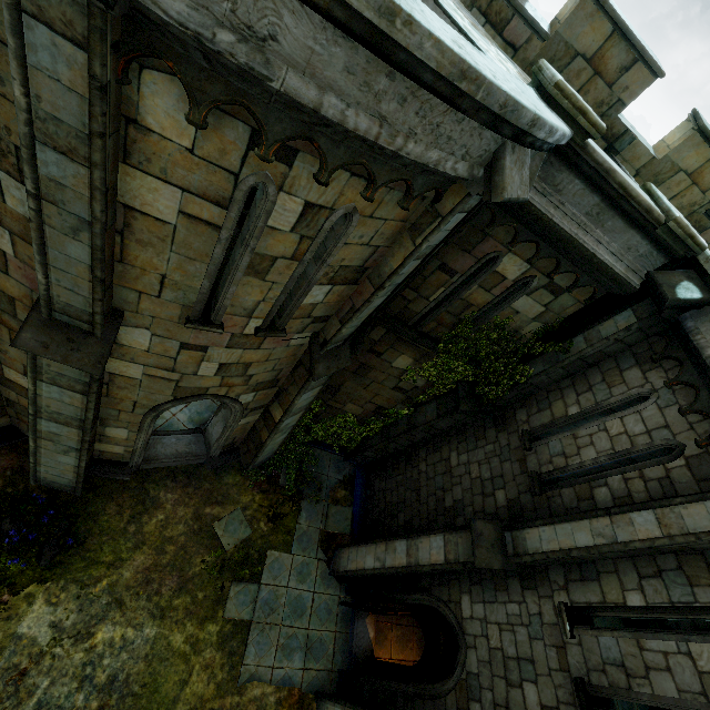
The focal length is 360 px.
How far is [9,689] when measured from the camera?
640 centimetres

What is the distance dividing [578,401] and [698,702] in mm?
4412

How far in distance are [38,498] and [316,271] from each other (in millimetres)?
8157

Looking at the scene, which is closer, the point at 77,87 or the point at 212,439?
the point at 77,87

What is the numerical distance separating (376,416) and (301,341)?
5.27m

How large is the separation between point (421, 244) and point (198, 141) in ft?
9.31

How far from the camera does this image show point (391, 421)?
10.9 m

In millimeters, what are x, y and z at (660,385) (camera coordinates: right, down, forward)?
(5233, 522, 6078)

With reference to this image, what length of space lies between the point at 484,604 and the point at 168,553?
7389mm

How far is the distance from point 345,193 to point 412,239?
4.57 ft

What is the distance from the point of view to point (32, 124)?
108 inches

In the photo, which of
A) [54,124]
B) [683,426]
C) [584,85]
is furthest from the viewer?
[584,85]

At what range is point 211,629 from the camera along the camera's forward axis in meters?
8.41

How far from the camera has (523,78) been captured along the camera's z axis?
6301mm

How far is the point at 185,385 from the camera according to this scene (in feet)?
21.3

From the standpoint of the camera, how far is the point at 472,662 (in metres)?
6.87

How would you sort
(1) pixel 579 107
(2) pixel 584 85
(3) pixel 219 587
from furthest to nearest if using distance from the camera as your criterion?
(3) pixel 219 587
(2) pixel 584 85
(1) pixel 579 107

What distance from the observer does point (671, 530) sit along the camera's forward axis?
4.87 metres

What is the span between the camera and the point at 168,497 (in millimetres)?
9398

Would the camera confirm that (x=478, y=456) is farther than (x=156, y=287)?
Yes

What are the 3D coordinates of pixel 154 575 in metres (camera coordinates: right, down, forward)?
(-4.74, 5.21, 8.40)

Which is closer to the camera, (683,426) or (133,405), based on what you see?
(683,426)

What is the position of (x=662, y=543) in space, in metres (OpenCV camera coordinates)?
(4.23, 2.59, 4.88)
